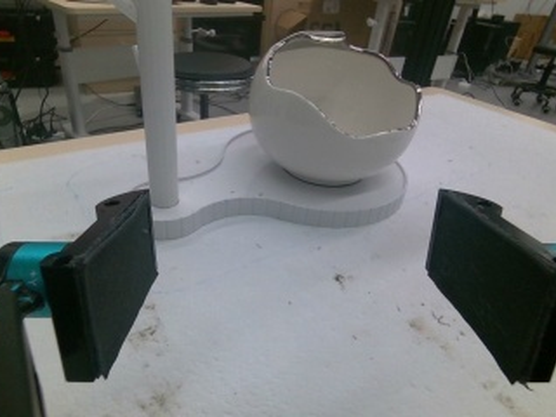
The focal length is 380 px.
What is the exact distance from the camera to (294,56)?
0.320 metres

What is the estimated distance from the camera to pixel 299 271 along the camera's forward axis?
244mm

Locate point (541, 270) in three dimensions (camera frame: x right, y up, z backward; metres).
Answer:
(0.048, -0.011, -0.071)

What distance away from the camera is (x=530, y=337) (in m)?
0.073

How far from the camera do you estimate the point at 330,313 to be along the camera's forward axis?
217mm

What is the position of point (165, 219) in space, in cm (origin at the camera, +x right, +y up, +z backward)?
(-7.6, -0.8, -25.2)

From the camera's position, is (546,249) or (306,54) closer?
(546,249)

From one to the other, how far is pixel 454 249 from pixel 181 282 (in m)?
0.165

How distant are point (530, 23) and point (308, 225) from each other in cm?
482.1

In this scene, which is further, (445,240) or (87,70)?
(87,70)

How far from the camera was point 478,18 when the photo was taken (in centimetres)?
355.6

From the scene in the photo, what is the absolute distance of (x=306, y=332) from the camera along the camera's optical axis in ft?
0.669

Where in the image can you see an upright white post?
[157,105]

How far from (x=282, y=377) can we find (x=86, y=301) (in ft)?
0.439

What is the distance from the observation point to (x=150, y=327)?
19.2cm

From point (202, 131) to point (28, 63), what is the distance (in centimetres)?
239.0

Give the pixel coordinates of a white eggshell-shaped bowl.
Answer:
(334, 112)

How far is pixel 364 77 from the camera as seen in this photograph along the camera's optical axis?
343 millimetres
